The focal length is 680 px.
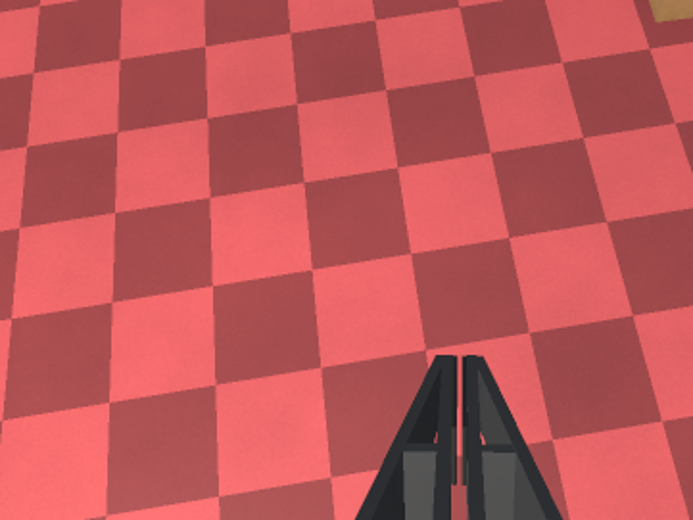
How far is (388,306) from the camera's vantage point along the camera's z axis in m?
0.169

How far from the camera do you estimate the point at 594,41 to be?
0.615 ft

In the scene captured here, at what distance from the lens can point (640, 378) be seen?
0.496 feet

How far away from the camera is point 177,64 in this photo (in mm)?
208

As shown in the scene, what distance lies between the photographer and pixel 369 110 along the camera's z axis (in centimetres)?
19.1

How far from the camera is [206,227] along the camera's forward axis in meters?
0.186

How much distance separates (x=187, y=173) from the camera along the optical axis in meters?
0.193

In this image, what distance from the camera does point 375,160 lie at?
0.607 ft

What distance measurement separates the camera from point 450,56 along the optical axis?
194mm
